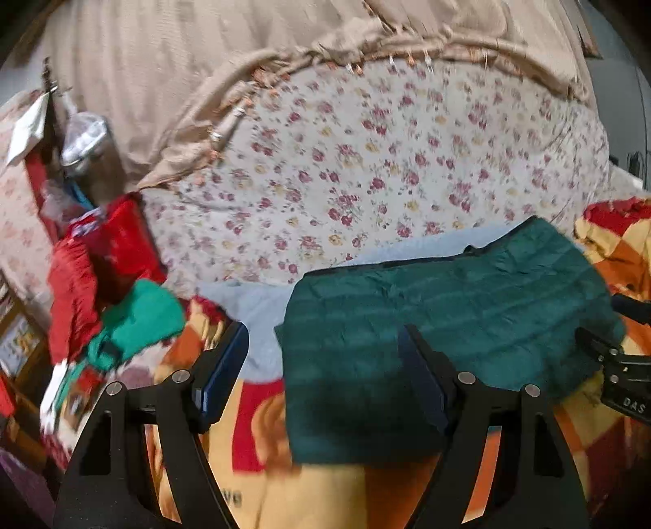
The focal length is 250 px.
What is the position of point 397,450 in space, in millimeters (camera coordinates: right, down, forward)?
(69, 170, 178)

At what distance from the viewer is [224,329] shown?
0.477 metres

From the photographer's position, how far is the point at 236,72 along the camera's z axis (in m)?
0.461

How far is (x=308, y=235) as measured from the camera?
0.526m

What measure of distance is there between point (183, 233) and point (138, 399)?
62.3cm

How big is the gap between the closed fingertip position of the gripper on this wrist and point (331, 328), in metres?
0.161

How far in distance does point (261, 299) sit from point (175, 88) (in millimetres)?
773

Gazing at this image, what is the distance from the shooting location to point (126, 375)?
12.26 inches

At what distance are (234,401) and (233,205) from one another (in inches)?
17.35

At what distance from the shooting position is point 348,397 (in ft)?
0.710

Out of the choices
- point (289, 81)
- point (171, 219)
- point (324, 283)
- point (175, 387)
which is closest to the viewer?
point (175, 387)

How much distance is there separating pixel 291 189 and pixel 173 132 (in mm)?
372

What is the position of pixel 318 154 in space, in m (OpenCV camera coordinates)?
(-0.009, -0.244, 0.505)

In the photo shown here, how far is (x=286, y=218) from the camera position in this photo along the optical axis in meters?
0.547

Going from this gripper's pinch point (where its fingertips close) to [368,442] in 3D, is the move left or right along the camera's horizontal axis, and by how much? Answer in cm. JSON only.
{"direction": "right", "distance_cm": 4.4}

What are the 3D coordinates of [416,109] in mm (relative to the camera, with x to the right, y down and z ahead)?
(210, -349, 449)

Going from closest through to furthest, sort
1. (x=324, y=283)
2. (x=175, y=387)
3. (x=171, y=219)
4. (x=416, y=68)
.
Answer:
(x=175, y=387), (x=324, y=283), (x=416, y=68), (x=171, y=219)

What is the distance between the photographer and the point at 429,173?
46.9cm

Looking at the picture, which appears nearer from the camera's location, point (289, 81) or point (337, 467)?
point (337, 467)

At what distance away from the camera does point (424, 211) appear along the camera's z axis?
475 mm

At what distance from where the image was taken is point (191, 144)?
51.6 cm

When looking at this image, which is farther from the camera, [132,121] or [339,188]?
[132,121]

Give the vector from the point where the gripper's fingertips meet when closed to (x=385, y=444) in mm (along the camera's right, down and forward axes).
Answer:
(59, 130, 53)

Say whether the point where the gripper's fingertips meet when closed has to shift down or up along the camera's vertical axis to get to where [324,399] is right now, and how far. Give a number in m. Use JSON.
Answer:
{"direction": "down", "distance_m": 0.094}

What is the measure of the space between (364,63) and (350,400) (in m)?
0.655

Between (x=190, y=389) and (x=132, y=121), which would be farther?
(x=132, y=121)

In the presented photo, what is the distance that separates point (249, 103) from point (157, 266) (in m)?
0.490
